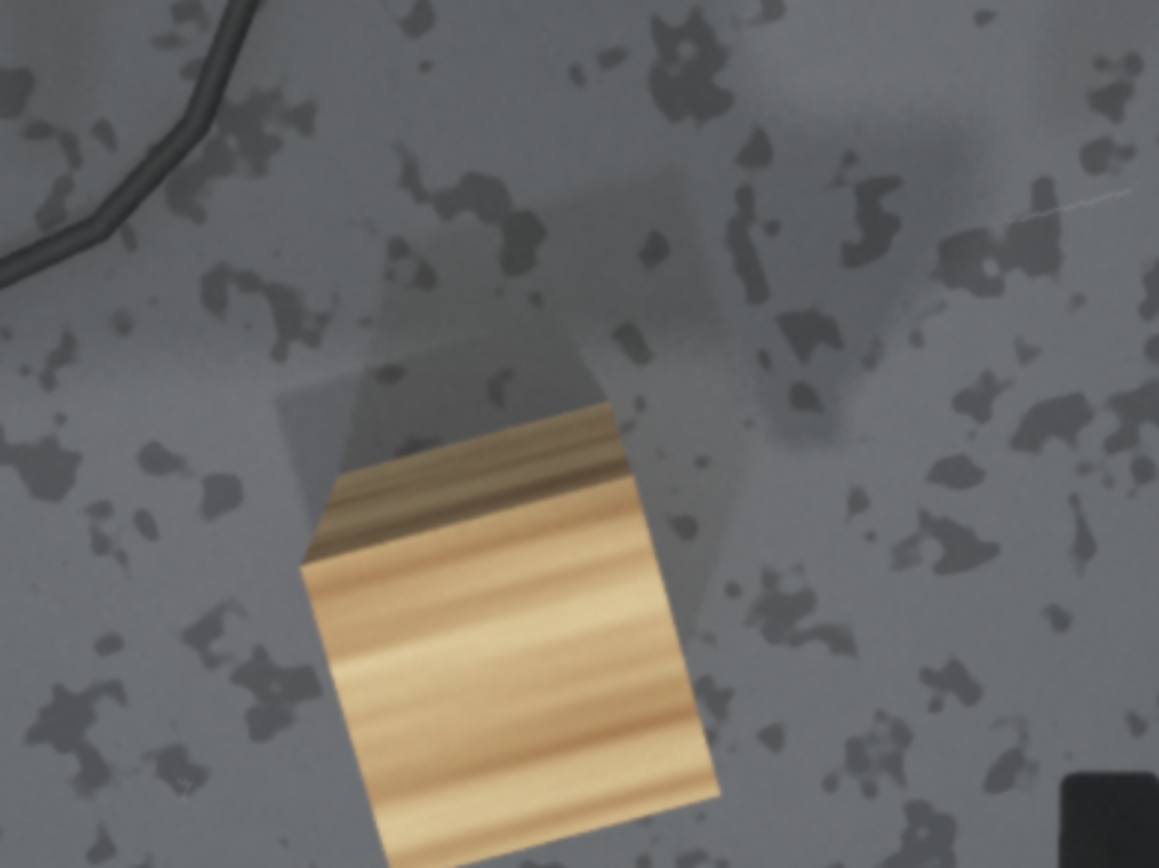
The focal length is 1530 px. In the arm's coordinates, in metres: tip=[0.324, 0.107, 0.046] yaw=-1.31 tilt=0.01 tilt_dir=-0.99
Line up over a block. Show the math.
Block: at (505, 644)
Spot straight below the gripper: (420, 679)
Gap right in the image ≈ 0.008 m
Gap up in the image ≈ 0.003 m
Image right, in the arm's axes = (cos(yaw), sin(yaw)) = (cos(-1.31), sin(-1.31)) = (0.258, -0.966)
Image up, in the arm's axes = (-sin(yaw), cos(yaw)) = (0.966, 0.258)
Move = gap right · image right + gap up · image up = 0.008 · (0.258, -0.966) + 0.003 · (0.966, 0.258) = (0.005, -0.007) m
New position = tip + move = (0.324, 0.107) + (0.005, -0.007) = (0.329, 0.100) m
Distance to move = √(0.005² + (-0.007)²) = 0.009 m
Already lined up (within 0.02 m)? 0.009 < 0.02, so yes
